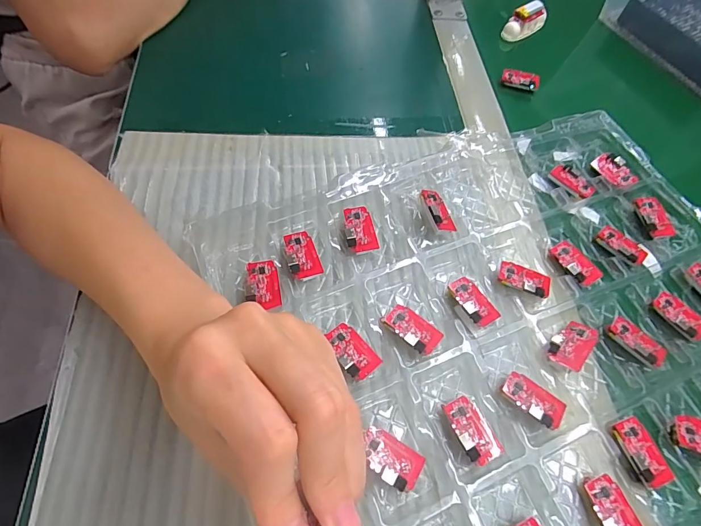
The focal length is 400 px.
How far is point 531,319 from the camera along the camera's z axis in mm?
255

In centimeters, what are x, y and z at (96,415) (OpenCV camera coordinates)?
(-14.6, 8.8, 23.2)

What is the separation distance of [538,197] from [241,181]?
9.45 inches

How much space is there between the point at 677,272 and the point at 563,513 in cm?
20.1

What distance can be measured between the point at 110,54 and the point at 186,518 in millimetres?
377

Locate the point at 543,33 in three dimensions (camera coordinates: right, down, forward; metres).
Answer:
(0.304, -0.361, 0.633)

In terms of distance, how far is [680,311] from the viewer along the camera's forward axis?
28.1 cm

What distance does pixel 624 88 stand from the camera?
0.645 m

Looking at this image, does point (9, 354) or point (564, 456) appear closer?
point (564, 456)

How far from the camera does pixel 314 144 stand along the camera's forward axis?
34.3 centimetres

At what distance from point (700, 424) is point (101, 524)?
0.343 metres

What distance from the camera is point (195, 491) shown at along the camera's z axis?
0.212m

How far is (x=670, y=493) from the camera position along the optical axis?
0.231 metres

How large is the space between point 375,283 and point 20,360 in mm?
1086

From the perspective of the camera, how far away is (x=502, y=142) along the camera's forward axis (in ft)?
1.096

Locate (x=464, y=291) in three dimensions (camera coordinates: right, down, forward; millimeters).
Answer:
(77, 19, 272)

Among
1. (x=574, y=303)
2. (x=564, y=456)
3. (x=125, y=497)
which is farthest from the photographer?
(x=574, y=303)

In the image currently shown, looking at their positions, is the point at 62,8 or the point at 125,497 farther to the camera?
the point at 62,8

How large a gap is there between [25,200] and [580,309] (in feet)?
1.172

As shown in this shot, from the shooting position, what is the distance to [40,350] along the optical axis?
98.5 cm

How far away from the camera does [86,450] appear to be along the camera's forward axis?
0.730 ft

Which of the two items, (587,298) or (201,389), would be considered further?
(587,298)

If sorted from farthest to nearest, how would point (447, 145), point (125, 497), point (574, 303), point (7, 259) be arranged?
point (7, 259) > point (447, 145) > point (574, 303) > point (125, 497)
